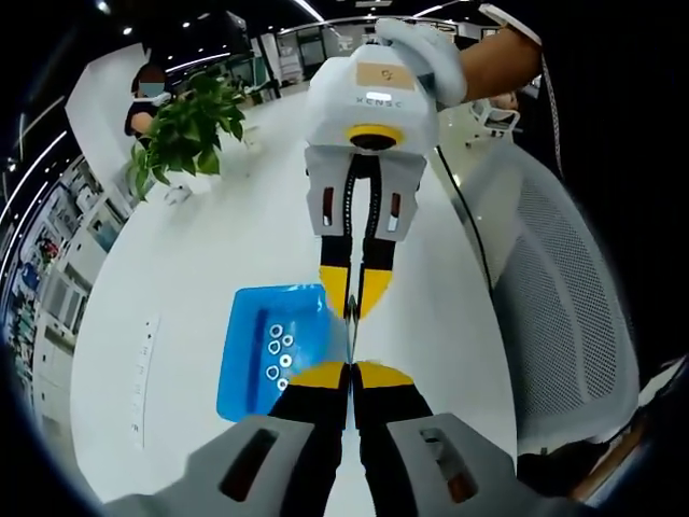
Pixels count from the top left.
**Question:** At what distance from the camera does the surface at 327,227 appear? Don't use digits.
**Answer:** Sixteen centimetres.

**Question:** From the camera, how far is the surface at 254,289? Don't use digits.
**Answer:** Twenty-seven centimetres.

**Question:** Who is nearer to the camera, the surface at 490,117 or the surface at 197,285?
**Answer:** The surface at 197,285.

